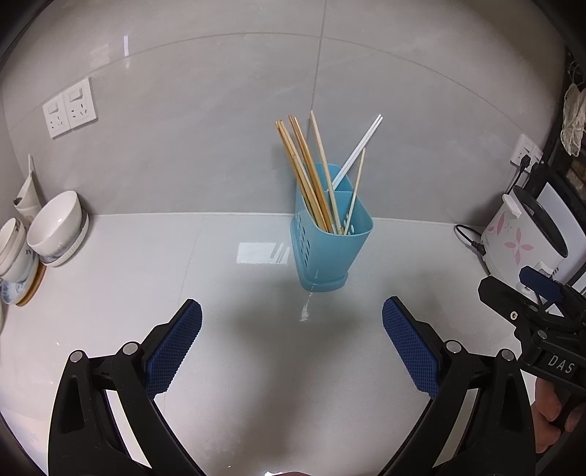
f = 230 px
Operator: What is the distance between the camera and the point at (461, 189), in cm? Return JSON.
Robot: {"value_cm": 39.8}
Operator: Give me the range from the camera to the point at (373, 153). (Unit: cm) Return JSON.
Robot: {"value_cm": 34.7}
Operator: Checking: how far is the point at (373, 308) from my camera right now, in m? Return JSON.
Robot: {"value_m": 0.326}
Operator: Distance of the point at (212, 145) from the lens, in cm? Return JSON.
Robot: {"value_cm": 32.4}
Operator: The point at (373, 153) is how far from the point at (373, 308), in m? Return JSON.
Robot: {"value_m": 0.257}
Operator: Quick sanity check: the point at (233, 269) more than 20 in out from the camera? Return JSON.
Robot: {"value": false}
